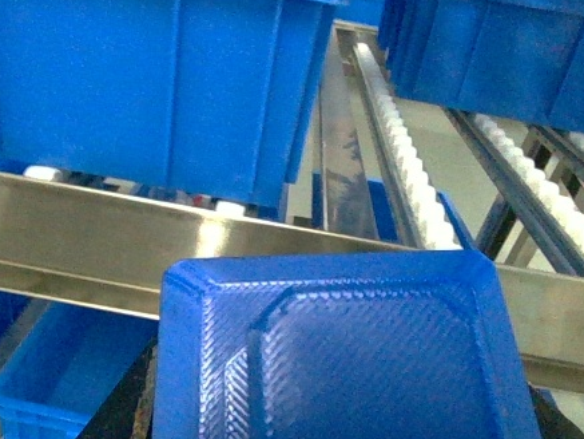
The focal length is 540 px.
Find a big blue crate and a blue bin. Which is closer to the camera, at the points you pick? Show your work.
Big blue crate: pixel (106, 50), depth: about 36.6 cm
Blue bin: pixel (324, 380), depth: about 6.4 cm
Compare the depths: 6.4 < 36.6
Closer to the camera: blue bin
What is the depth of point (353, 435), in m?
0.063
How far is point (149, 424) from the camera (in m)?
0.070
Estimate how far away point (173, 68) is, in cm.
36.5
